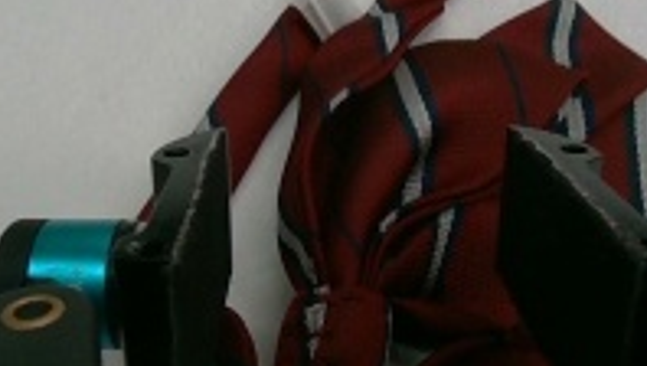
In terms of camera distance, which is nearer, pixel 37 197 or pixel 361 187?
pixel 361 187

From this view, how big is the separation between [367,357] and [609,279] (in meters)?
0.033

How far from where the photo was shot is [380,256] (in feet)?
0.328

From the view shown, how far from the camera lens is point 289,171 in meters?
0.107

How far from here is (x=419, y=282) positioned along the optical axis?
0.102 metres

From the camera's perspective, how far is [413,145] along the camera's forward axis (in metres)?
0.105

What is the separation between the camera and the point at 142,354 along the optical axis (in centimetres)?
7.0

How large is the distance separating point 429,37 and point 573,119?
0.130 feet

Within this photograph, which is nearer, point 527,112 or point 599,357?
point 599,357

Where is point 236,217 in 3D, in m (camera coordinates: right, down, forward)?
(-0.016, 0.006, 0.133)

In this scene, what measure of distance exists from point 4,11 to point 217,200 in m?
0.109

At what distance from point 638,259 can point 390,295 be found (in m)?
0.040

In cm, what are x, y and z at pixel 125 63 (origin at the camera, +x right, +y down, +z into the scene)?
(-4.5, -2.7, 15.7)

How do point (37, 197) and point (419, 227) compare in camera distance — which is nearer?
point (419, 227)

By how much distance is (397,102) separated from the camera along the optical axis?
0.120 m

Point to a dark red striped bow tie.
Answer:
(400, 259)

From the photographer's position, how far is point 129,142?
0.144 meters

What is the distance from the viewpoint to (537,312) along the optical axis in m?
0.088
